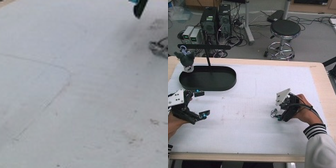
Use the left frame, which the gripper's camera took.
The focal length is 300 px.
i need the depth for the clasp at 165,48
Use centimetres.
38.3 cm
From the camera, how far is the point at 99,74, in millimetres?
339 mm
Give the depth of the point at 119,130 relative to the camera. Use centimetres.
26.1 cm
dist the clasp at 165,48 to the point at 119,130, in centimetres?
16.7 cm
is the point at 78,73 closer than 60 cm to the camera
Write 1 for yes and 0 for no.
1
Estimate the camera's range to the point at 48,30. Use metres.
0.451 m
